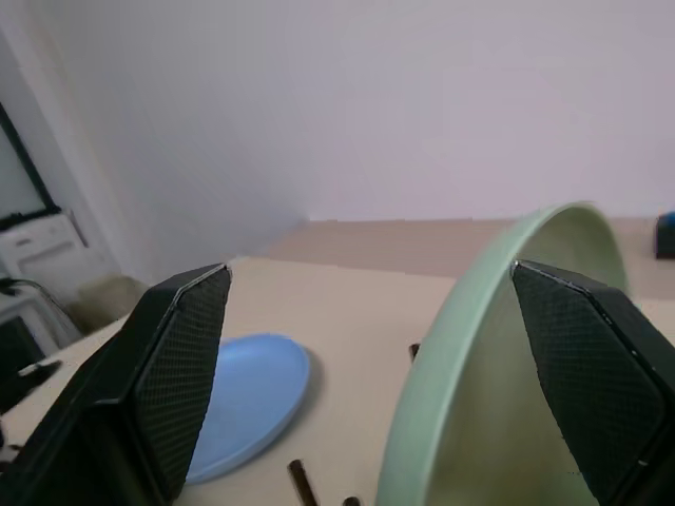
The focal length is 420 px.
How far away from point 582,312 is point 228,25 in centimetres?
90.7

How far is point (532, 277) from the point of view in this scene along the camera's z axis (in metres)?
0.091

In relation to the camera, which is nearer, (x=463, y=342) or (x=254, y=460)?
(x=463, y=342)

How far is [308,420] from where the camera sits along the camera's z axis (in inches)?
14.31

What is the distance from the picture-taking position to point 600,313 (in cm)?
7.0

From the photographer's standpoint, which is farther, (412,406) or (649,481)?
(412,406)

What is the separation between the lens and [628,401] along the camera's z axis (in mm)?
63

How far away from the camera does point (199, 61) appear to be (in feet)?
2.962

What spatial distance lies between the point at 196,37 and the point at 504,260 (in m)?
0.960

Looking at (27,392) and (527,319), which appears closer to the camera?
(527,319)

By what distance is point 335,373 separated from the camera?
41.4 centimetres

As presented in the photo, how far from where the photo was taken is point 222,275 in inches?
3.77

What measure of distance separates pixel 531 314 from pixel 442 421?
3.1 cm

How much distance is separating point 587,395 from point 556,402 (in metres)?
0.011

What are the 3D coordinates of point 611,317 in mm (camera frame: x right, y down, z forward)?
(46, 11, 68)

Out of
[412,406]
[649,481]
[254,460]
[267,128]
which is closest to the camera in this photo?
[649,481]

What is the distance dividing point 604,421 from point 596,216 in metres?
0.084

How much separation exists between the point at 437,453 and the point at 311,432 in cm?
29.1

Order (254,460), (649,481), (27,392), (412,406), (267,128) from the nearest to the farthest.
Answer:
1. (649,481)
2. (412,406)
3. (27,392)
4. (254,460)
5. (267,128)

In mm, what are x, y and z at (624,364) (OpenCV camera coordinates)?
(45, 17, 64)

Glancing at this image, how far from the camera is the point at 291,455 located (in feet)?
1.085

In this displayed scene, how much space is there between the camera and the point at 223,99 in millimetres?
911

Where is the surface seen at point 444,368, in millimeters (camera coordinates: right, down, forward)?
(24, 25, 89)
